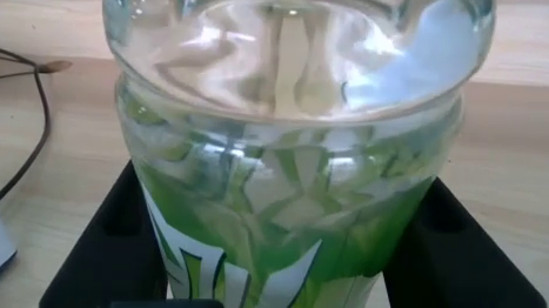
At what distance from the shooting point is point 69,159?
343 mm

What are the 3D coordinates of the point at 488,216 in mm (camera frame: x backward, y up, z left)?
(-282, -43, -147)

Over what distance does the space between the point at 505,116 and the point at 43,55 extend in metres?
0.61

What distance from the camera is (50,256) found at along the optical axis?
0.830 ft

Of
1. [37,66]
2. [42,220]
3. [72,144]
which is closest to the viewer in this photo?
[42,220]

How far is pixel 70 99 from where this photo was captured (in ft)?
1.44

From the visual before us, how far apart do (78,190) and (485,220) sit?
0.31 m

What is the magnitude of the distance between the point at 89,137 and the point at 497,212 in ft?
1.17

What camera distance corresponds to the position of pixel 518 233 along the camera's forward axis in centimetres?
27.1

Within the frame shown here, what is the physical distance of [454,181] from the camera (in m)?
0.31

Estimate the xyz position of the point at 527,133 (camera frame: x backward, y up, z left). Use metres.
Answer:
(-0.362, 0.019, -0.224)

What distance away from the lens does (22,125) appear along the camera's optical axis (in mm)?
394

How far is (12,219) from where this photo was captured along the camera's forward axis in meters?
0.28

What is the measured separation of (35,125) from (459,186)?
1.346 feet

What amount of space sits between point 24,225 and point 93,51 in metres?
0.34

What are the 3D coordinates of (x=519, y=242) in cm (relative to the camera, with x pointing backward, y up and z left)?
(-26.5, -5.7, -15.7)

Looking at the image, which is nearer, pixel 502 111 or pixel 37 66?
pixel 502 111

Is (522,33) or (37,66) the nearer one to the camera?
(522,33)

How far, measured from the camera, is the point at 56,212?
288 mm

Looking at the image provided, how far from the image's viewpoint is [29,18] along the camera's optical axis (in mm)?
534

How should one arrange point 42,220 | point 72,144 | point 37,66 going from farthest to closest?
point 37,66, point 72,144, point 42,220

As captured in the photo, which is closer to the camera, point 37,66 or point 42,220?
point 42,220

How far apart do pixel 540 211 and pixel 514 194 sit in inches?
0.75
